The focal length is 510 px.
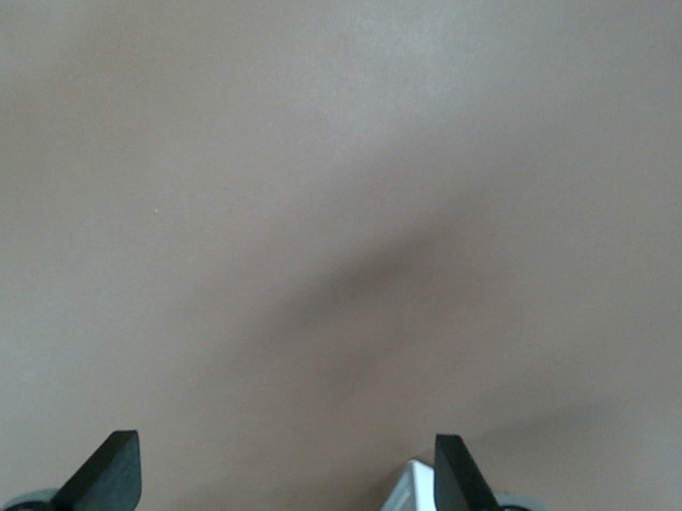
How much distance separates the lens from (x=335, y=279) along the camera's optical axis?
44.7 centimetres

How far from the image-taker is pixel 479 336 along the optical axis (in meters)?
0.448

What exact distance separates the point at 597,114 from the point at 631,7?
0.251 feet

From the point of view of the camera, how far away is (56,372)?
49.5 cm

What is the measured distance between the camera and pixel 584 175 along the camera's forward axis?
0.408 m

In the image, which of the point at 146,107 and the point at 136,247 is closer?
the point at 146,107

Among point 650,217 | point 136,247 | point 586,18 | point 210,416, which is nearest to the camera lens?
point 586,18

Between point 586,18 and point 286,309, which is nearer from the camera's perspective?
point 586,18

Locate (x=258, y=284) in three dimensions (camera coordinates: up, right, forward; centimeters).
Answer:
(-2.7, -7.4, 45.4)

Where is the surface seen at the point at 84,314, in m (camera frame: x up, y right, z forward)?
(-0.057, -0.248, 0.477)

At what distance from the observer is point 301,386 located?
1.557 ft

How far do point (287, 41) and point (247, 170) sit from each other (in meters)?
0.109

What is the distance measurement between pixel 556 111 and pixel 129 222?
0.371 metres

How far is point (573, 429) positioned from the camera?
46.2 cm

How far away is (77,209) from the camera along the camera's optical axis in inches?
17.77

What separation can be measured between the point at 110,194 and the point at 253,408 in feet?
0.789

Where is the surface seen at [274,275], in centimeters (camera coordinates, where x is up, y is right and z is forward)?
(-1.8, -6.0, 45.0)

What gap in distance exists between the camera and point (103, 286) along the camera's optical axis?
468mm

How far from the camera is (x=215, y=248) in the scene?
1.473ft

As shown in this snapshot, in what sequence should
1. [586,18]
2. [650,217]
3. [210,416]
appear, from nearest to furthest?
[586,18]
[650,217]
[210,416]

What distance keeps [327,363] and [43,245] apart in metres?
0.289

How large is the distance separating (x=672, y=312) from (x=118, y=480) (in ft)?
1.474
